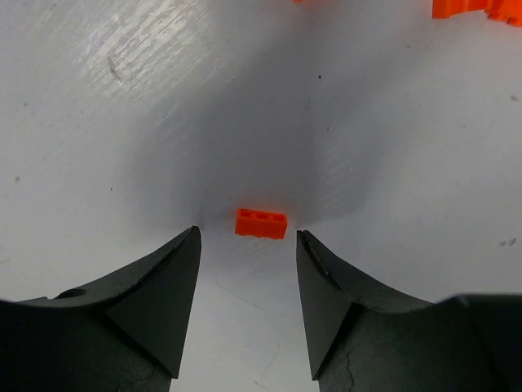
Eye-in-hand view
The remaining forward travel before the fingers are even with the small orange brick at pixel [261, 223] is 0.6 cm.
